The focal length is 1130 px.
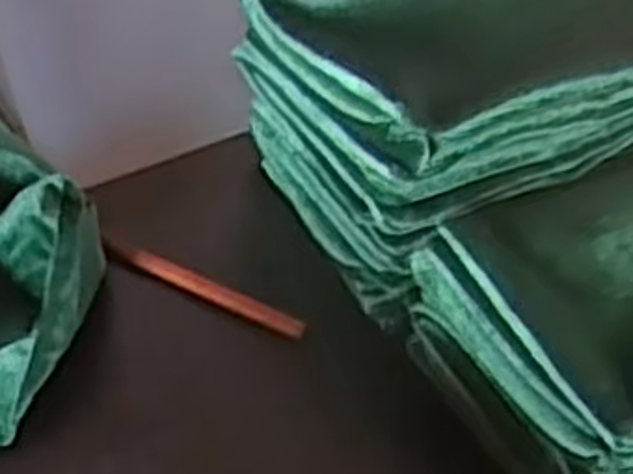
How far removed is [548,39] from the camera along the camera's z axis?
44.0 cm

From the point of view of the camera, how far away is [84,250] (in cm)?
38.8

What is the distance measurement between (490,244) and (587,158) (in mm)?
70

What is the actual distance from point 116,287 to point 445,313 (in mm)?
131

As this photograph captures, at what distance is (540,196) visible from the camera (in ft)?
1.298

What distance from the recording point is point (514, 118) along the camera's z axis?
1.267ft

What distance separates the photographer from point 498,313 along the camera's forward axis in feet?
1.161

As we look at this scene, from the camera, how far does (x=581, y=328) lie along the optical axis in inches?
13.87

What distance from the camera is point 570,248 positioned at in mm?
379

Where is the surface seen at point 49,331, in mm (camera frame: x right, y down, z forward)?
(-90, 32, 379)

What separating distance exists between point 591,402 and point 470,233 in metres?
0.073

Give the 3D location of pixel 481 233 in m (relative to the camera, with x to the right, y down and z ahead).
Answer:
(0.054, -0.001, 0.374)

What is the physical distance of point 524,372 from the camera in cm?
34.6

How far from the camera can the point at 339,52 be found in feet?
1.258

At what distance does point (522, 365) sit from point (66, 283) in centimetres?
15.3

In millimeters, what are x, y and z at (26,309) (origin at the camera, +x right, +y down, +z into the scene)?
(-96, 24, 373)
